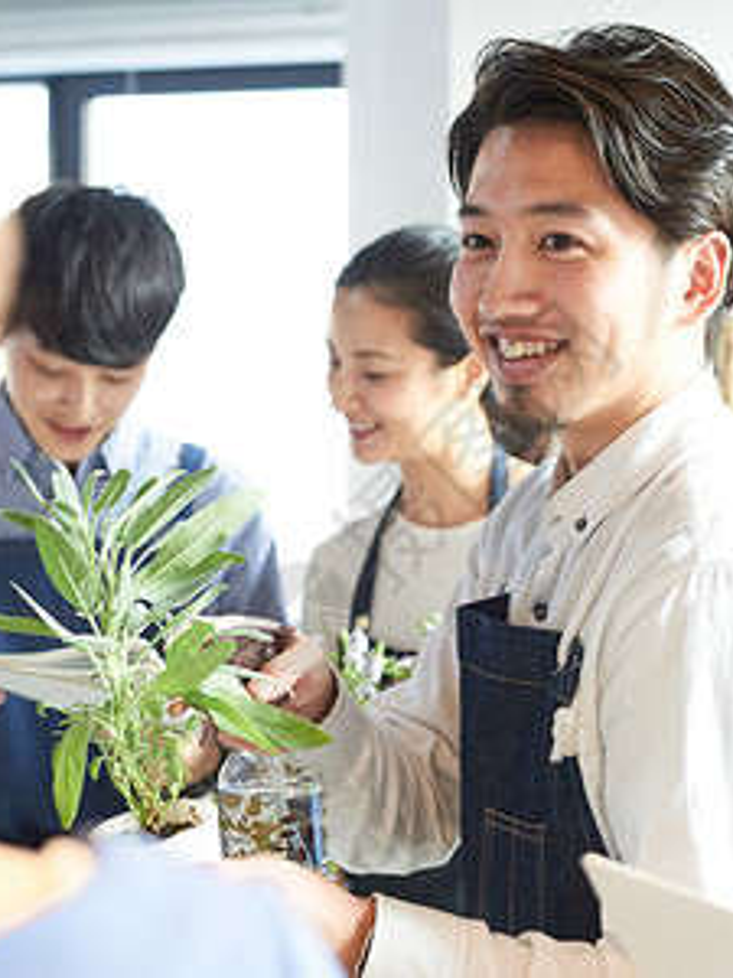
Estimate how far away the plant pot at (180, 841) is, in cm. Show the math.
Edges: (89, 838), (218, 828)
Physical span ≈ 13.0 cm
Span in pixels = √((218 - 89)² + (838 - 828)²) = 129 px
Focal length ≈ 1520 px
Distance from the camera = focal length · physical span / span in pixels = 1520 · 13.0 / 129 = 153.2 cm
